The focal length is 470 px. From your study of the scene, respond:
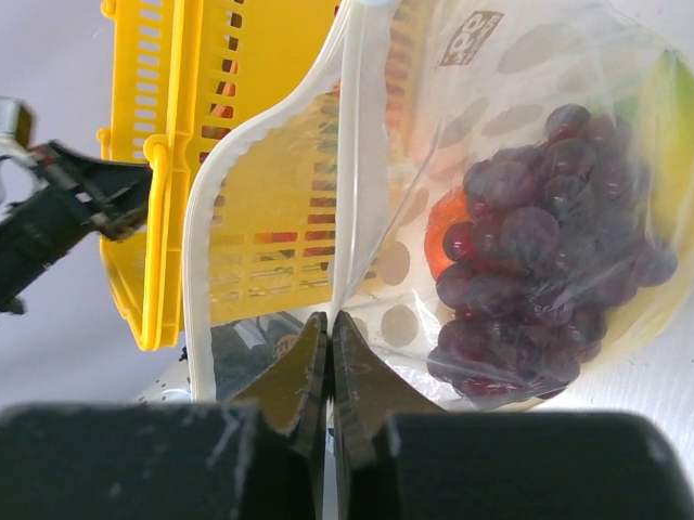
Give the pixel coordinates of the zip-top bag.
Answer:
(525,87)

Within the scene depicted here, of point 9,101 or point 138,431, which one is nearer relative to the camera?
point 138,431

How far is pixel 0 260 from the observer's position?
0.390 metres

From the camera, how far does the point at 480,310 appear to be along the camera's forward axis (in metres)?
0.218

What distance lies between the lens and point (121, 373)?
0.842 meters

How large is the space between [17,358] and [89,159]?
511 mm

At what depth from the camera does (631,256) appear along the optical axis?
9.11 inches

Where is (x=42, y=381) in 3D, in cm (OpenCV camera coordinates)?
(-52.7, 21.0, 78.5)

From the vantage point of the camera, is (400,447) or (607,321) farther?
(607,321)

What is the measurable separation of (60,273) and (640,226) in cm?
77.1

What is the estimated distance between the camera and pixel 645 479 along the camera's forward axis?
0.101 ft

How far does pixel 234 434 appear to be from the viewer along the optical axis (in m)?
0.032

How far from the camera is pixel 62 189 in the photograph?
0.404m

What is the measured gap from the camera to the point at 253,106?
338 millimetres

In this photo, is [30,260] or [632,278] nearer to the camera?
[632,278]

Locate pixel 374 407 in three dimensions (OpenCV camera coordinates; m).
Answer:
(0.004, 0.024, 0.075)

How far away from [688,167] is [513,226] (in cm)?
9.7

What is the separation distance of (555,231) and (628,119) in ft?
0.250
